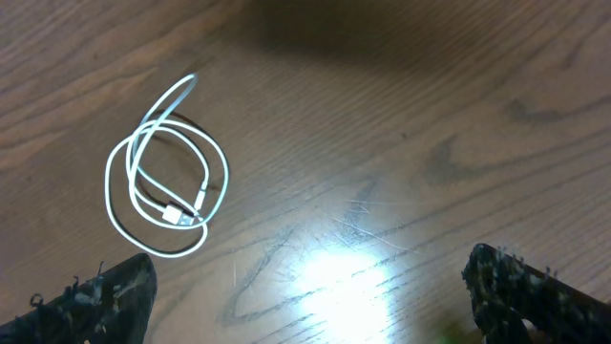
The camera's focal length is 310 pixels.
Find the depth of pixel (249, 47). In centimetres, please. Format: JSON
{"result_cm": 26.2}
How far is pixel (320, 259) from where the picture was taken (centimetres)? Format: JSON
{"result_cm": 27.9}
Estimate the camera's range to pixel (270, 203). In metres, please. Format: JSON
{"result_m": 0.276}
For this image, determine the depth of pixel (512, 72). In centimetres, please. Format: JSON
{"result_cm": 25.2}
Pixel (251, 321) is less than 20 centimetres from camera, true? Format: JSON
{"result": false}
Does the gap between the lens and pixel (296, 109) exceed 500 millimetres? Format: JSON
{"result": false}
